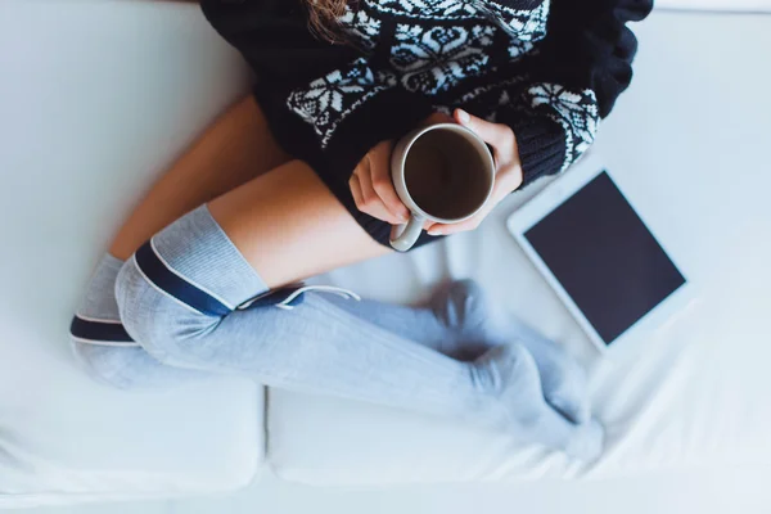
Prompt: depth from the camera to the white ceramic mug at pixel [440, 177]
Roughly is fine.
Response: 76 cm

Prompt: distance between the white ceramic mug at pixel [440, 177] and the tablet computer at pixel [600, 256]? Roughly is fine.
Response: 38 cm

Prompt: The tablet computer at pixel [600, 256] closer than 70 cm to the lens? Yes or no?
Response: no

